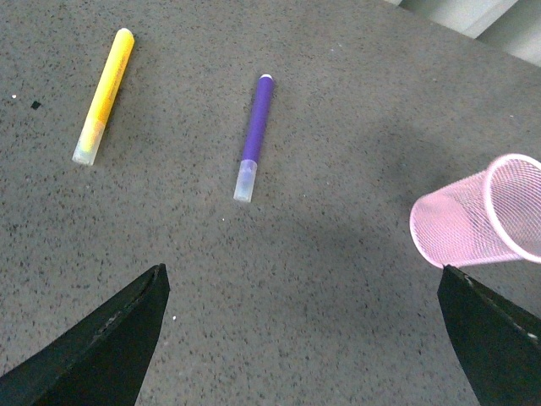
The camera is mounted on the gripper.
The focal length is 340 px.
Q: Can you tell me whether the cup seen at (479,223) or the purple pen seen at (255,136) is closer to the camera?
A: The cup
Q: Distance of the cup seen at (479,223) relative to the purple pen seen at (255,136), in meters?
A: 0.20 m
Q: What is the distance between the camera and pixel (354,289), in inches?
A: 12 in
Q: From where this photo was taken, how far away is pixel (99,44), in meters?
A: 0.31 m
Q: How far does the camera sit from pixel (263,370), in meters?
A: 0.26 m
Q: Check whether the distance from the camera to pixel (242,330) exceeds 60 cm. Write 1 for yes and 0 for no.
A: 0
